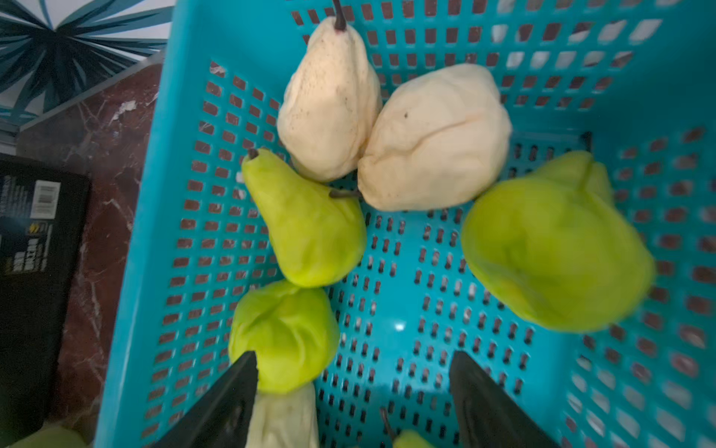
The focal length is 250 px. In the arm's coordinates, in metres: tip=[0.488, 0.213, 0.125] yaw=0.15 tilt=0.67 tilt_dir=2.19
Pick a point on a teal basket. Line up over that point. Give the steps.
Teal basket: pixel (403, 295)
Going straight down, the gripper lands at: (398, 311)
Gap right in the picture ~ 0.005 m
Gap up in the picture ~ 0.010 m
Picture right, in the arm's axes = (cos(yaw), sin(yaw)) = (cos(0.15), sin(0.15)) = (0.989, 0.149)
Picture up, in the arm's axes = (-sin(yaw), cos(yaw)) = (-0.149, 0.989)
Move = gap right * picture right + gap up * picture up = 0.005 * (0.989, 0.149) + 0.010 * (-0.149, 0.989) = (0.003, 0.011) m
New position = tip + move = (0.488, 0.213) + (0.003, 0.011) = (0.491, 0.224) m
Distance to move = sqrt(0.003**2 + 0.011**2) = 0.011 m
Already lined up (within 0.02 m)? 0.011 < 0.02, so yes
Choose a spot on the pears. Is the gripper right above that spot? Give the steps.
Pears: pixel (305, 229)
Going straight down, the gripper lands at: (398, 311)
Gap right in the picture ~ -0.041 m
Gap up in the picture ~ 0.052 m
Picture right, in the arm's axes = (cos(yaw), sin(yaw)) = (cos(0.15), sin(0.15)) = (0.989, 0.149)
Picture up, in the arm's axes = (-sin(yaw), cos(yaw)) = (-0.149, 0.989)
Move = gap right * picture right + gap up * picture up = -0.041 * (0.989, 0.149) + 0.052 * (-0.149, 0.989) = (-0.048, 0.045) m
New position = tip + move = (0.488, 0.213) + (-0.048, 0.045) = (0.440, 0.258) m
Distance to move = sqrt((-0.048)**2 + 0.045**2) = 0.066 m
Lined up (within 0.02 m)? 0.066 >= 0.02, so no
